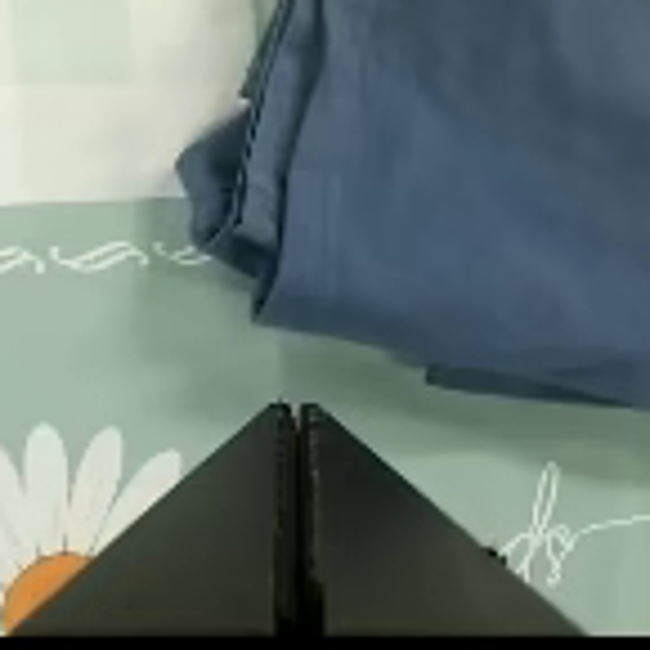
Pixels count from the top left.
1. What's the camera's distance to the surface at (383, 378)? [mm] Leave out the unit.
387
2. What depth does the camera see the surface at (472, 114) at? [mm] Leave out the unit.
364
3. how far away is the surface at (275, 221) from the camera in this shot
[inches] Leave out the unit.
13.2
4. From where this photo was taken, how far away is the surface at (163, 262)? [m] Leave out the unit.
0.363
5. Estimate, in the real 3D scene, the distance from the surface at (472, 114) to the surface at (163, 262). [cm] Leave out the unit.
11.6
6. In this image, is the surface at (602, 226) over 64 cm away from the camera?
Nope
